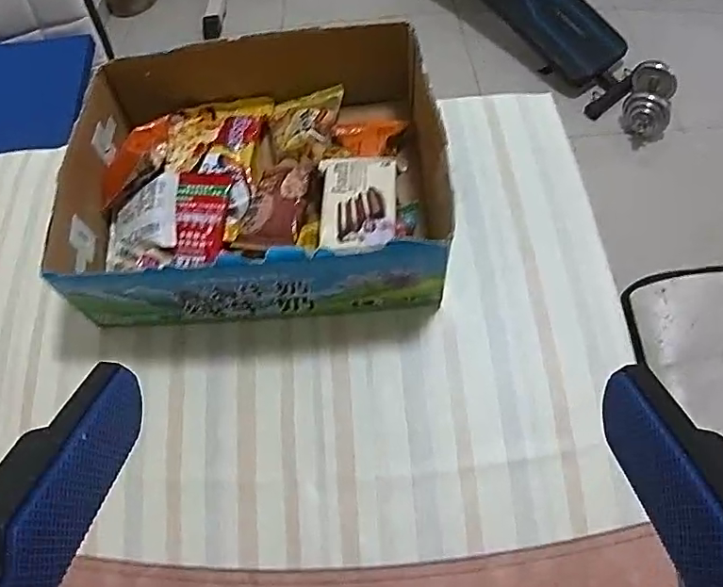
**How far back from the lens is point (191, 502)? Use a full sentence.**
Relative to the camera, point (191, 502) sits at a depth of 44.0 cm.

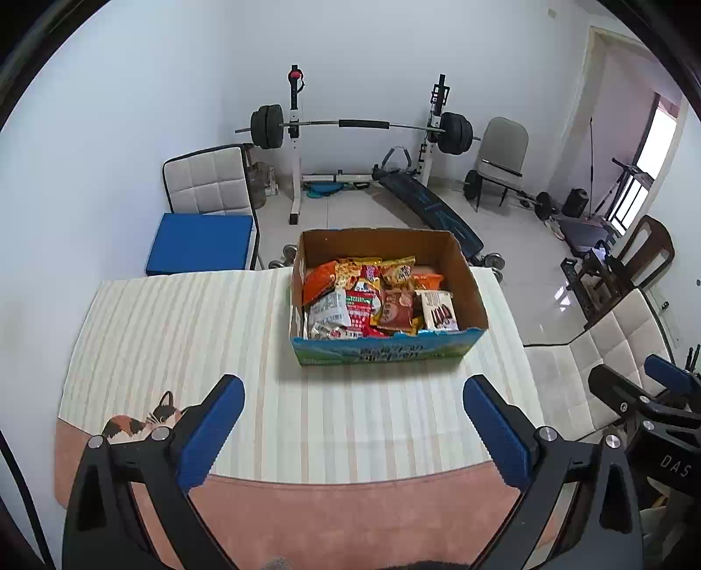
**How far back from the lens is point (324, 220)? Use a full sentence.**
Relative to the camera, point (324, 220) sits at a depth of 187.7 cm.

